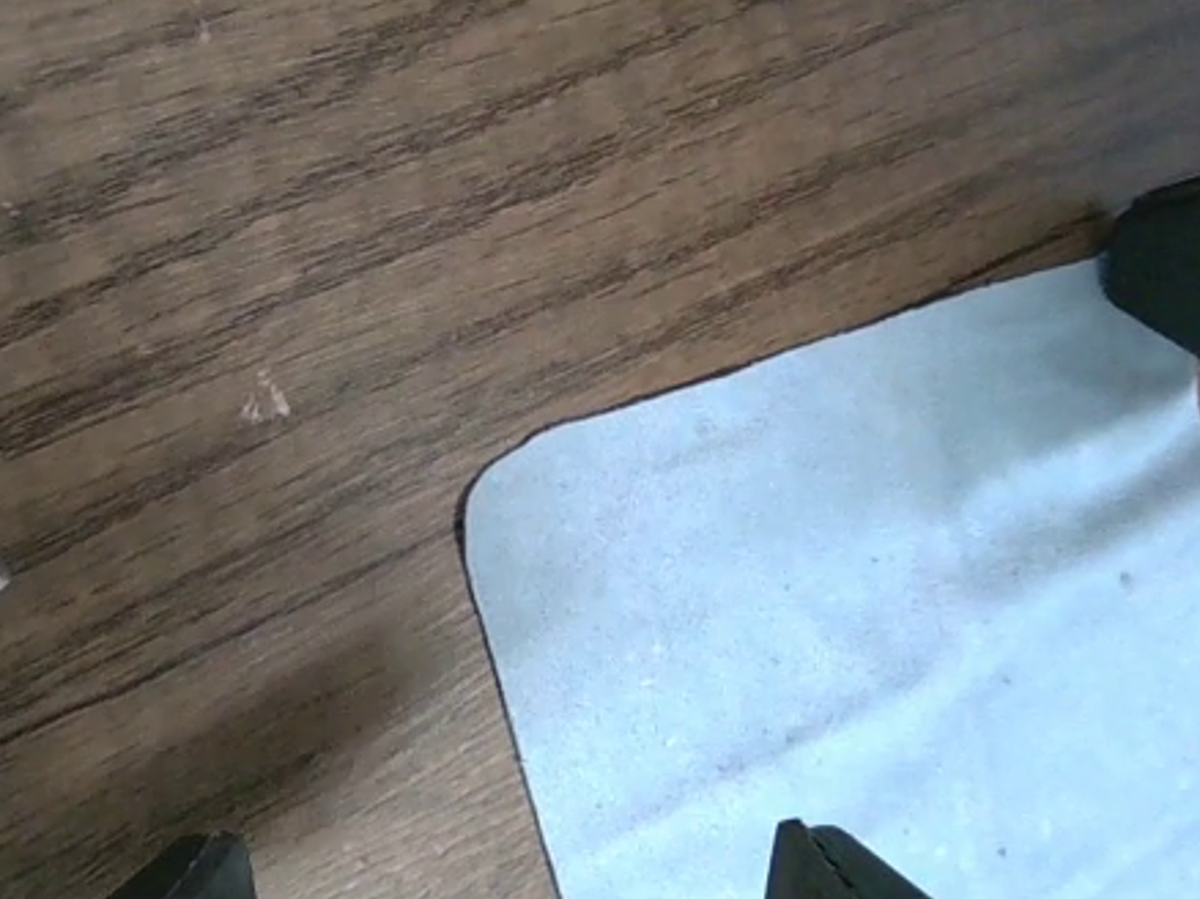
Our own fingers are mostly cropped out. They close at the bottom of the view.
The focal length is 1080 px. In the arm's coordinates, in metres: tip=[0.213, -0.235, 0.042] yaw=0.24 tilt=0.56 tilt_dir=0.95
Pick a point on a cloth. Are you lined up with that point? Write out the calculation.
Cloth: at (883, 582)
Going straight down, the gripper lands at: (388, 778)
Error right in the picture ≈ 0.075 m
Error up in the picture ≈ 0.018 m
Picture right, in the arm's axes = (cos(yaw), sin(yaw)) = (cos(0.24), sin(0.24)) = (0.971, 0.238)
Picture up, in the arm's axes = (-sin(yaw), cos(yaw)) = (-0.238, 0.971)
Move = error right × picture right + error up × picture up = 0.075 × (0.971, 0.238) + 0.018 × (-0.238, 0.971) = (0.069, 0.035) m
Goal = tip + move = (0.213, -0.235) + (0.069, 0.035) = (0.282, -0.200) m
Length of the move = √(0.069² + 0.035²) = 0.077 m
Lined up (within 0.02 m)? 0.077 ≥ 0.02, so no
